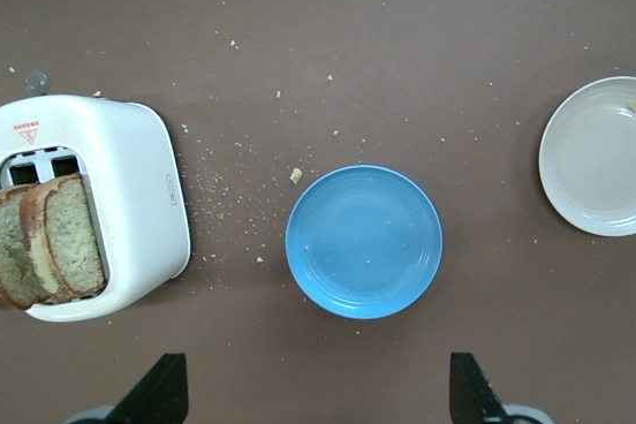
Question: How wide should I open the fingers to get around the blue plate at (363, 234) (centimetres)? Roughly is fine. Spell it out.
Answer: Twenty centimetres.

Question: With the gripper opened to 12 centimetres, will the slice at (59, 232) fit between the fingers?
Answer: Yes.

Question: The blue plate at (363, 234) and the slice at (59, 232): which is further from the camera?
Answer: The blue plate.

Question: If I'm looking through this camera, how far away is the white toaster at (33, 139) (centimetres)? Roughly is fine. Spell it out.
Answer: Forty-two centimetres.

